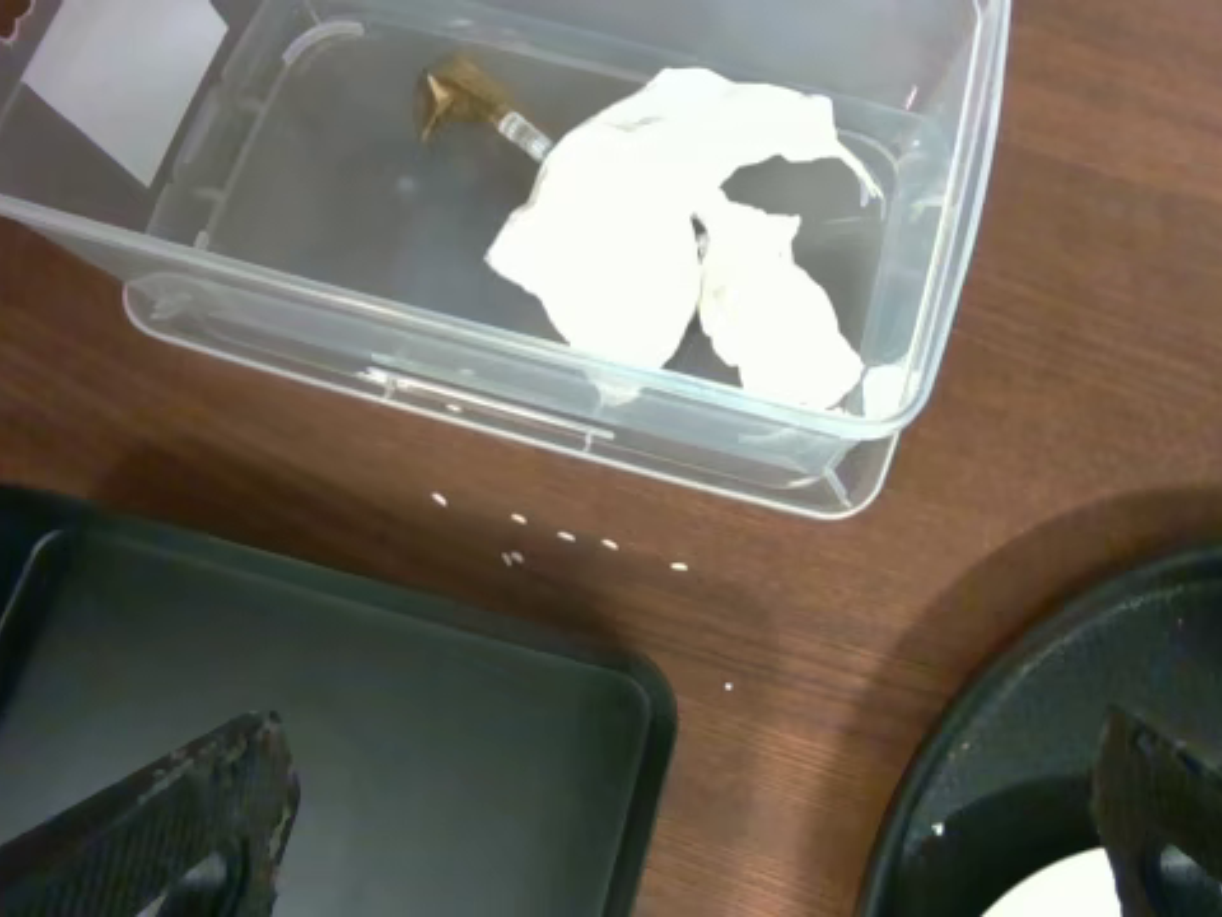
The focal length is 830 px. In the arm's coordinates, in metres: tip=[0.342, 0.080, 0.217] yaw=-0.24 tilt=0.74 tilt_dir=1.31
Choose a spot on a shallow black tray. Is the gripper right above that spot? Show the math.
Shallow black tray: at (90, 627)
Going straight down, the gripper lands at: (685, 716)
Gap right in the picture ≈ -0.232 m
Gap up in the picture ≈ 0.031 m
Picture right, in the arm's axes = (cos(yaw), sin(yaw)) = (cos(-0.24), sin(-0.24)) = (0.971, -0.238)
Picture up, in the arm's axes = (-sin(yaw), cos(yaw)) = (0.238, 0.971)
Move = gap right * picture right + gap up * picture up = -0.232 * (0.971, -0.238) + 0.031 * (0.238, 0.971) = (-0.218, 0.085) m
New position = tip + move = (0.342, 0.080) + (-0.218, 0.085) = (0.124, 0.165) m
Length of the move = sqrt((-0.218)^2 + 0.085^2) = 0.234 m
Lined up (within 0.02 m)? 0.234 >= 0.02, so no
